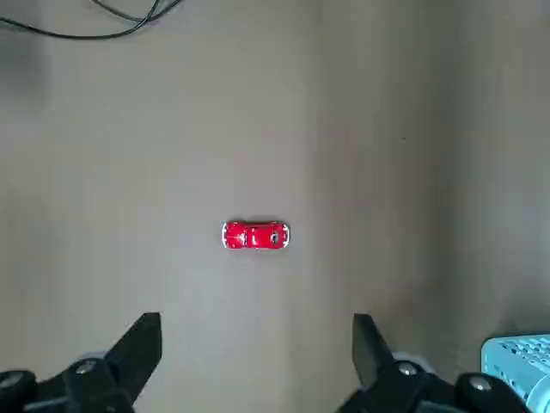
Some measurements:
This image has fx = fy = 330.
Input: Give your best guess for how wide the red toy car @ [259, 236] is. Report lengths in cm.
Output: 4.5 cm
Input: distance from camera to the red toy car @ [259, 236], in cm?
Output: 57.7 cm
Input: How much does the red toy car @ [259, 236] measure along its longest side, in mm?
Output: 118 mm
